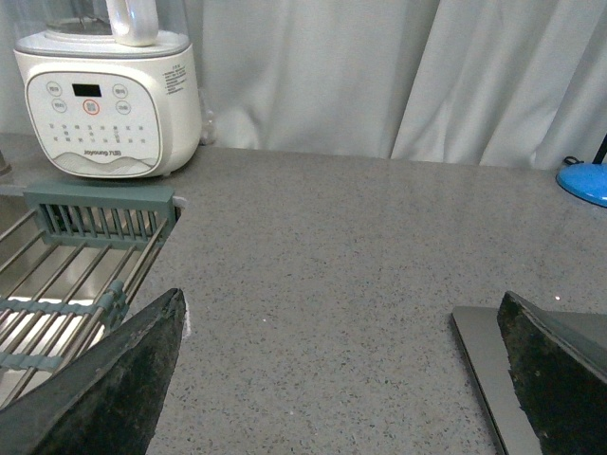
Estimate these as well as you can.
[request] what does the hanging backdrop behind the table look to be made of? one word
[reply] Fabric
[request] Tell which is farther away: the spot at (x=321, y=294) or the spot at (x=248, y=71).
[reply] The spot at (x=248, y=71)
[request] farther from camera: the spot at (x=247, y=381) than the spot at (x=305, y=153)?
[reply] No
[request] Out of the spot at (x=112, y=61) and the spot at (x=421, y=299), which is closer in?
[reply] The spot at (x=421, y=299)
[request] Next: the spot at (x=363, y=370) or the white blender appliance at (x=109, y=96), which is closer to the camera?
[reply] The spot at (x=363, y=370)
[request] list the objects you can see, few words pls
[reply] Countertop appliance, rack, curtain, dark flat object, blue object, gripper fingers
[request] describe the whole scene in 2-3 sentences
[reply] A speckled grey tabletop fills most of the view, with a pale curtain hanging behind it. A white appliance with a control panel stands at the back left, with a rack of metal bars in front of it. A dark flat object lies at the right, a blue item sits at the far right edge, and two dark gripper fingers reach in from the sides.
